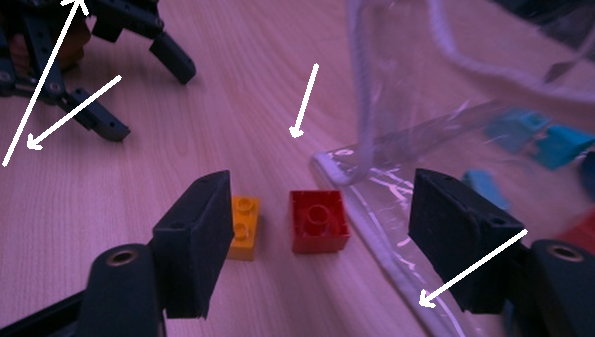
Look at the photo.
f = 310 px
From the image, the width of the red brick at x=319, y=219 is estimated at 31 millimeters.
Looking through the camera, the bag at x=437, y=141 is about 252 millimeters away.
